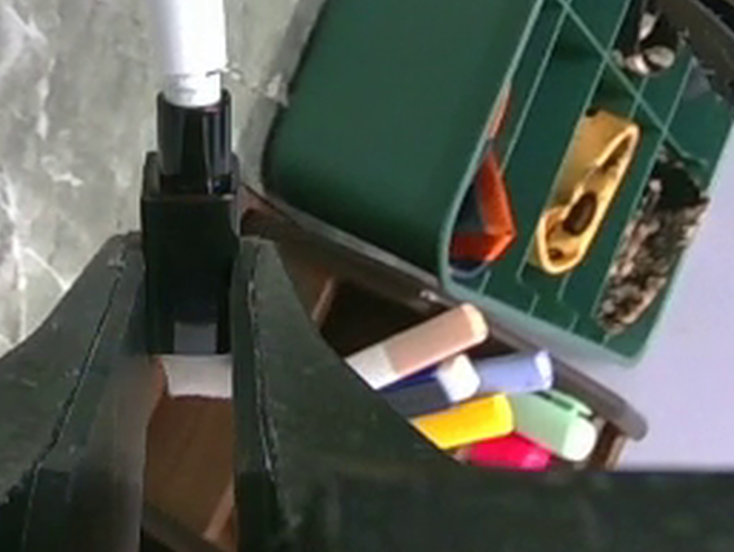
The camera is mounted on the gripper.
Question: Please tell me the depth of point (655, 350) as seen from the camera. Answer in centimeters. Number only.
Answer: 64

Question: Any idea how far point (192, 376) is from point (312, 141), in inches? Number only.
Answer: 11

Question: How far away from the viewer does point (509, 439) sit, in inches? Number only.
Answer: 16

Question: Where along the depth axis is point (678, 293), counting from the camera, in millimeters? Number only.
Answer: 642

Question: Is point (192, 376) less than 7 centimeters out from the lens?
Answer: No.

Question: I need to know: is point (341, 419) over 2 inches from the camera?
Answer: Yes.

